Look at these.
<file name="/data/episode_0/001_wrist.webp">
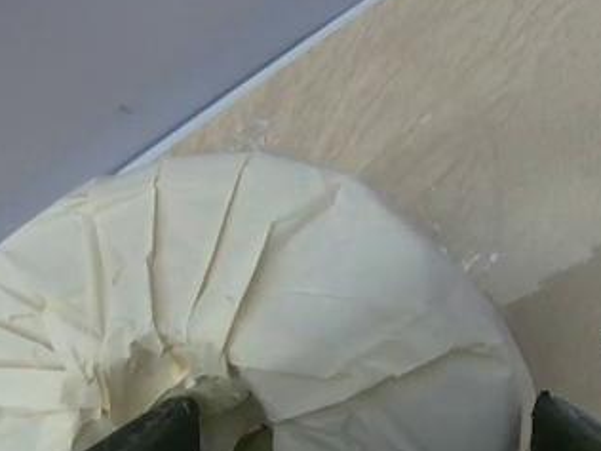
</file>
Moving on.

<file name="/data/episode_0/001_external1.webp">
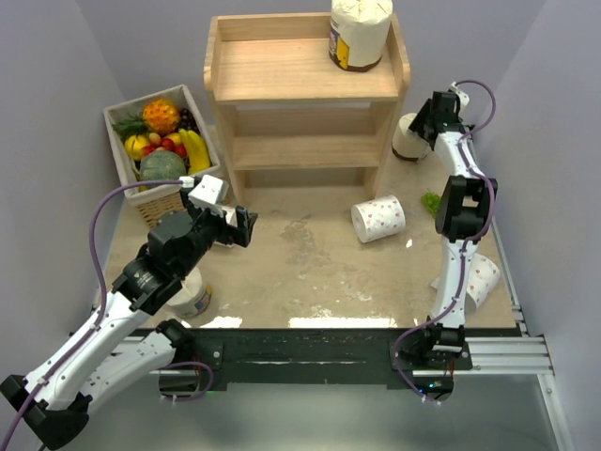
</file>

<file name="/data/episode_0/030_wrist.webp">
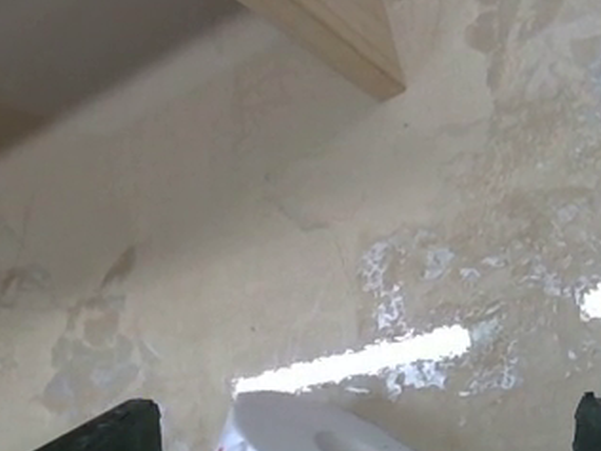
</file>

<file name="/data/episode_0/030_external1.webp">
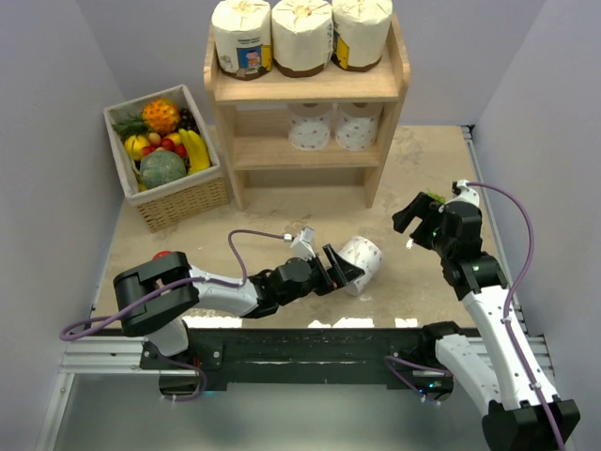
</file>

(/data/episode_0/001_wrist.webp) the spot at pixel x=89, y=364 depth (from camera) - 13.6 cm
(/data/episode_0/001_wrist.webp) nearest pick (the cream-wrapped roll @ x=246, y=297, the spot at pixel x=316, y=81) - The cream-wrapped roll @ x=246, y=297
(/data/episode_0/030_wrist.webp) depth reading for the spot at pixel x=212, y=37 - 44.1 cm
